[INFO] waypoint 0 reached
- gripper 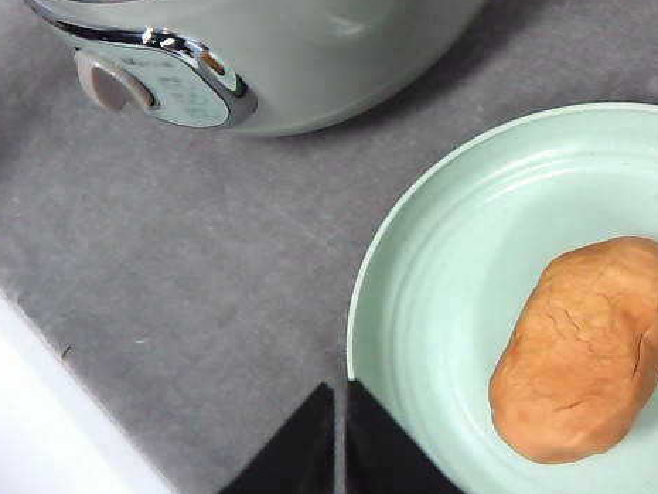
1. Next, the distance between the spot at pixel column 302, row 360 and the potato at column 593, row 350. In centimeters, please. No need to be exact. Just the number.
15
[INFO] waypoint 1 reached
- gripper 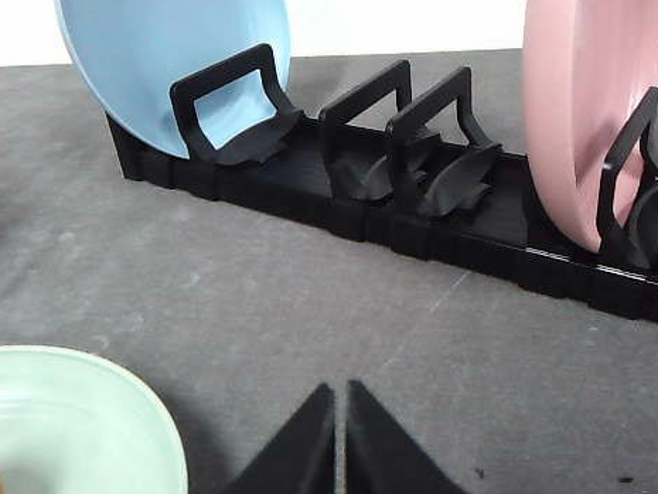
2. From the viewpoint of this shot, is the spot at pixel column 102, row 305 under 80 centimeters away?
Yes.
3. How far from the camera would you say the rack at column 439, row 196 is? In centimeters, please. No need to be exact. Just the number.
38
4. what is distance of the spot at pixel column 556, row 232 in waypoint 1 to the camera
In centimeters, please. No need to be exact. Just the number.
33
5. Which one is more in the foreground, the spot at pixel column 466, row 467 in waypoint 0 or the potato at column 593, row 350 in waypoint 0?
potato at column 593, row 350 in waypoint 0
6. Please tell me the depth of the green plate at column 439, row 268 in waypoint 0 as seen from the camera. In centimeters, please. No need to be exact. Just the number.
30
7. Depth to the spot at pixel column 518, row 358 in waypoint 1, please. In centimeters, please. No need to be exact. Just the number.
29
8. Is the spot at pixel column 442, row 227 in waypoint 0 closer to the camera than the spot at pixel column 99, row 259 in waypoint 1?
Yes.
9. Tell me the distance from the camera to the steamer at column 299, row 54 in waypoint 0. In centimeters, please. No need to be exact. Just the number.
27
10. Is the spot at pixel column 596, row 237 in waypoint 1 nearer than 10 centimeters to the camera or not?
No.
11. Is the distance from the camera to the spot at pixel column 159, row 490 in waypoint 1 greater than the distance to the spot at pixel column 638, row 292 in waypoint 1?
No.
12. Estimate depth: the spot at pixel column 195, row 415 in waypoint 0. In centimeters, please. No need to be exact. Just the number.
33
